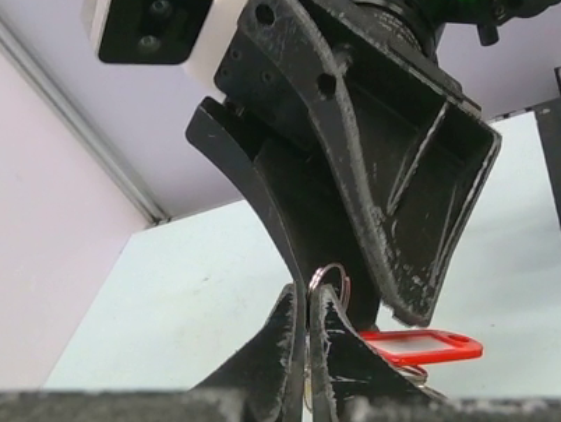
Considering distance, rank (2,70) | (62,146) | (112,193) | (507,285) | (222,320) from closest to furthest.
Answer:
(507,285) → (222,320) → (2,70) → (62,146) → (112,193)

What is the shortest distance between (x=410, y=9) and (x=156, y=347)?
586mm

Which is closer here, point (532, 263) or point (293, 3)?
point (293, 3)

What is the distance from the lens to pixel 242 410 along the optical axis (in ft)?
0.13

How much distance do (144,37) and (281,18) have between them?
0.07 m

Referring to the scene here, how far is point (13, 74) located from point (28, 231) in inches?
10.05

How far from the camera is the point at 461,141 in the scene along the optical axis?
19.5 cm

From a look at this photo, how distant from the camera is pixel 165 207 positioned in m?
1.06

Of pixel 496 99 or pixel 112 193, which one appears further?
pixel 112 193

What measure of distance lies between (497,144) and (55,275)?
793mm

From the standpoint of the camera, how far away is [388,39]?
0.631 ft

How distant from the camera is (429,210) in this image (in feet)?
0.59

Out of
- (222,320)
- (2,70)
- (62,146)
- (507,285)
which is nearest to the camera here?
(507,285)

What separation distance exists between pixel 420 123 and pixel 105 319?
0.74 meters

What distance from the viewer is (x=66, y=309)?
85.3 centimetres

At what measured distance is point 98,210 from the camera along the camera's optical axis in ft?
3.16

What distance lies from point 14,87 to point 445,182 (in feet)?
2.83

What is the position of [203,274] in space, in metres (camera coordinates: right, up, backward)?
(-0.111, -0.092, -0.794)

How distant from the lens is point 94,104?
0.95 meters

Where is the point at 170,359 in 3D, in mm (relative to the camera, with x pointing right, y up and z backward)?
(-136, -185, -681)

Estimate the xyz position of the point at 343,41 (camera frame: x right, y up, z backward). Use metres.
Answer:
(0.022, 0.059, -0.189)

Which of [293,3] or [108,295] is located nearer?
[293,3]

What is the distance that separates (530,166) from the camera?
24.22 inches
